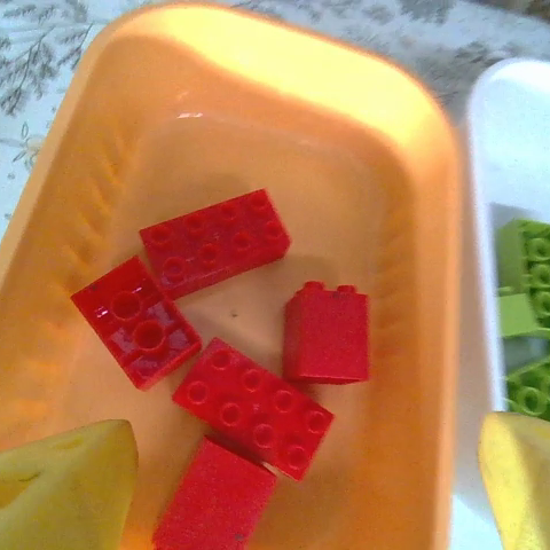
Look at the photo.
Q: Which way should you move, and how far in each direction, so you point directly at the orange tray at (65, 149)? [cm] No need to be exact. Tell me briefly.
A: Shift it 9 cm to the left and 4 cm up.
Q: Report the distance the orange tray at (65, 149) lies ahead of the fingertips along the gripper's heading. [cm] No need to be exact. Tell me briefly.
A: Close to 10 cm.
